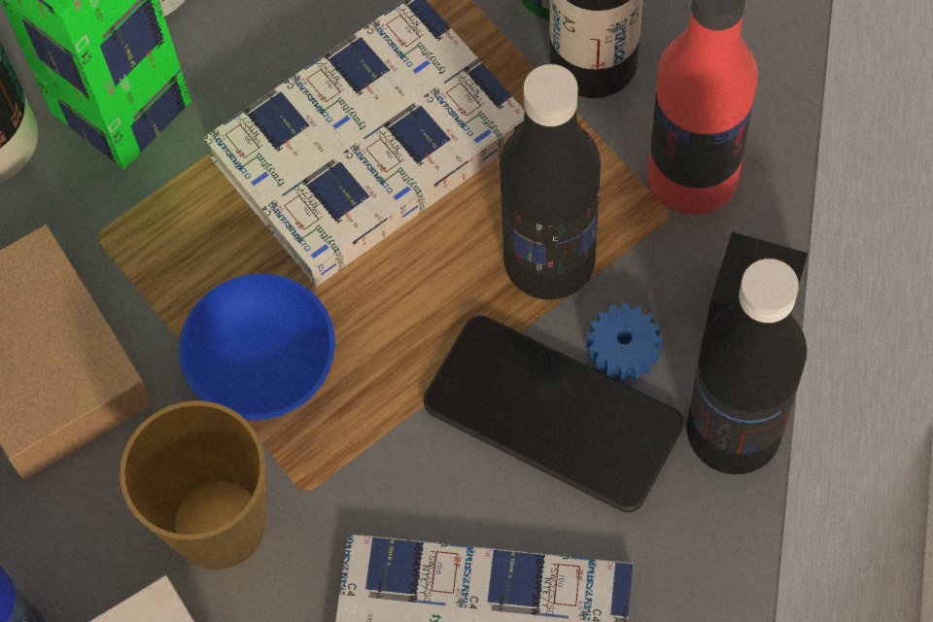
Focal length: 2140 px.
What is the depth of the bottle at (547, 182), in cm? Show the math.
True size ≈ 5.8 cm
Endpoints: (501, 182), (599, 182)
Apparent size = 599 − 501 = 98 px
Distance from the camera = focal length × true size ÷ apparent size = 2140 × 5.8 ÷ 98 = 126.7 cm
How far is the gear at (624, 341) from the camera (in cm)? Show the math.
True size ≈ 5.0 cm
Endpoints: (624, 303), (624, 381)
Apparent size = 381 − 303 = 78 px
Distance from the camera = focal length × true size ÷ apparent size = 2140 × 5.0 ÷ 78 = 137.2 cm
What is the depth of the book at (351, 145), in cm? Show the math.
True size ≈ 17.9 cm
Endpoints: (257, 213), (476, 57)
Apparent size = √((476 − 257)² + (213 − 57)²) = 269 px
Distance from the camera = focal length × true size ÷ apparent size = 2140 × 17.9 ÷ 269 = 142.4 cm
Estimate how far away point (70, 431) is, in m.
1.333
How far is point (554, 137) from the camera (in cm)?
121.1
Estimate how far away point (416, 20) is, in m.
1.441
